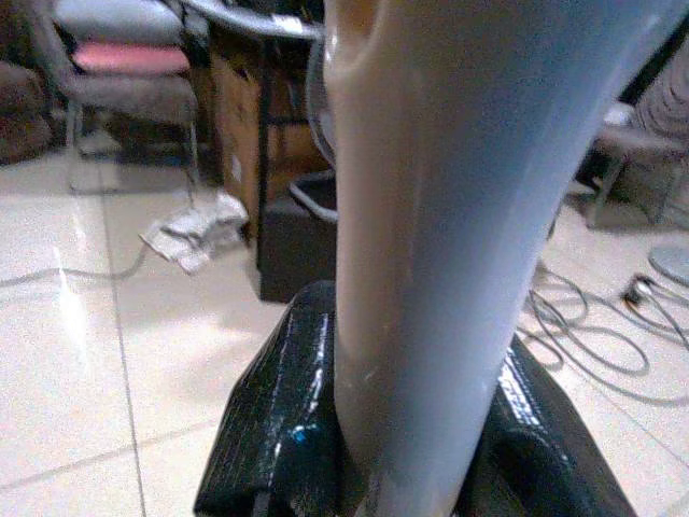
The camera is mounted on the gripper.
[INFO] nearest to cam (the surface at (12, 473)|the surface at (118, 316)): surface at (12, 473)
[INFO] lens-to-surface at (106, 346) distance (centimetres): 97
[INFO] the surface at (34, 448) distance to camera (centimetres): 78
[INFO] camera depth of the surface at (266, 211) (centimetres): 104
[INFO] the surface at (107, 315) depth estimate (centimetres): 105
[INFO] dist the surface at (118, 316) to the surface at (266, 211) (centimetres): 44
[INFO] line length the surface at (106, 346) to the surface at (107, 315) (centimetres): 11
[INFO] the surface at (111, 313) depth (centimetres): 105
